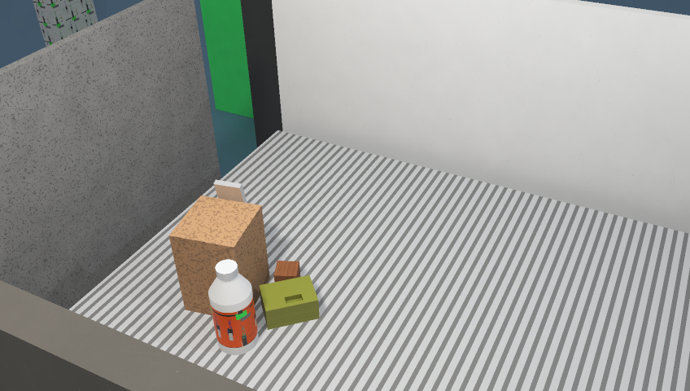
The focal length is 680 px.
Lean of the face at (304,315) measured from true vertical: 0°
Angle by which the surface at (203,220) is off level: 0°
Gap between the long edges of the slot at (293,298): 14 mm
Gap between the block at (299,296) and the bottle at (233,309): 16 mm
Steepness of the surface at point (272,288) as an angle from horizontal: 0°
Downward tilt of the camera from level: 35°
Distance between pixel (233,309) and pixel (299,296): 131 mm
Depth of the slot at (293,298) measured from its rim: 9 mm
